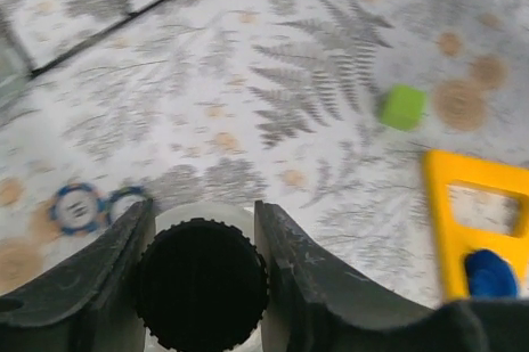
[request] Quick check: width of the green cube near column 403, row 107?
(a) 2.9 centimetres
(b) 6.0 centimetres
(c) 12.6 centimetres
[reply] (a) 2.9 centimetres
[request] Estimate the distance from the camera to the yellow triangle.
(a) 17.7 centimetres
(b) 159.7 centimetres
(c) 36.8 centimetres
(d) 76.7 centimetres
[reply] (c) 36.8 centimetres
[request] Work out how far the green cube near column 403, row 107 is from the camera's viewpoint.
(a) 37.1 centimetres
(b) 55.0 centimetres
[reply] (a) 37.1 centimetres
